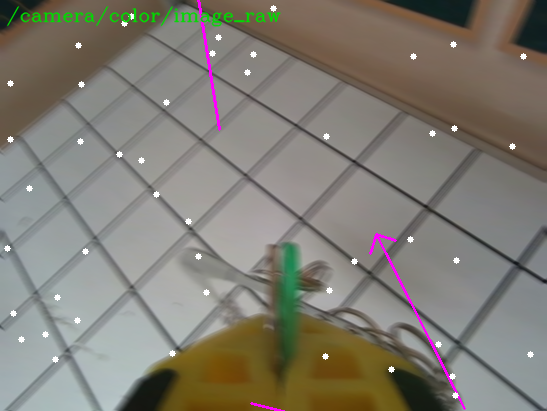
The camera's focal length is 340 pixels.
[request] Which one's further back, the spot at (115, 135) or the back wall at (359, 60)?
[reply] the spot at (115, 135)
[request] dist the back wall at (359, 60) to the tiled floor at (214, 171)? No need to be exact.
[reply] 25 cm
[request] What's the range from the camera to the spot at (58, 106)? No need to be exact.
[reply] 61 cm
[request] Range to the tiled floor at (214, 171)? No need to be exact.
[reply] 46 cm
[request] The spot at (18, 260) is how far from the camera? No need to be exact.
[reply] 47 cm
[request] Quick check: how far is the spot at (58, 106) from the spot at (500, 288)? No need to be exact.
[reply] 72 cm
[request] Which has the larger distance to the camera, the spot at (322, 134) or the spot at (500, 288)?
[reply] the spot at (322, 134)
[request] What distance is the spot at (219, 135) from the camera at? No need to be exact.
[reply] 49 cm
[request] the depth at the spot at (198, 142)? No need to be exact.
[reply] 49 cm
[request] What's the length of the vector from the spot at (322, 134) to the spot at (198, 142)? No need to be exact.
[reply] 18 cm
